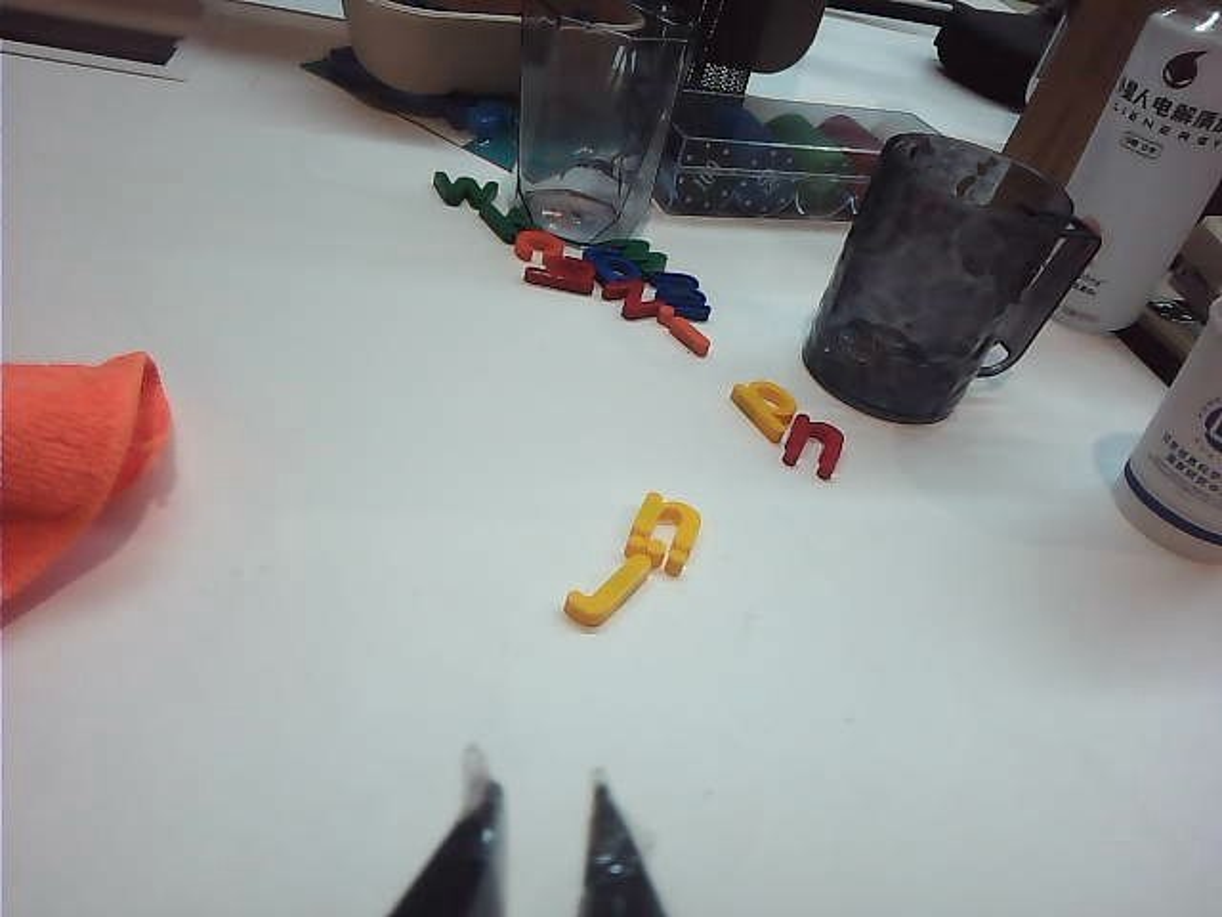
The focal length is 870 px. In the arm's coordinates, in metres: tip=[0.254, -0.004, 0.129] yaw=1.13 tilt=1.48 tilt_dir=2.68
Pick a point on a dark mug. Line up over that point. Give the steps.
Dark mug: at (936, 277)
Going straight down, the gripper lands: below the image
Offset right in the image ≈ 0.133 m
Offset up in the image ≈ 0.254 m
Image right, in the arm's axes = (cos(yaw), sin(yaw)) = (cos(1.13), sin(1.13)) = (0.427, 0.904)
Image up, in the arm's axes = (-sin(yaw), cos(yaw)) = (-0.904, 0.427)
Move = offset right × image right + offset up × image up = 0.133 × (0.427, 0.904) + 0.254 × (-0.904, 0.427) = (-0.173, 0.229) m
New position = tip + move = (0.254, -0.004) + (-0.173, 0.229) = (0.081, 0.225) m
Distance to move = √((-0.173)² + 0.229²) = 0.287 m
Already lined up (within 0.02 m)? 0.287 ≥ 0.02, so no
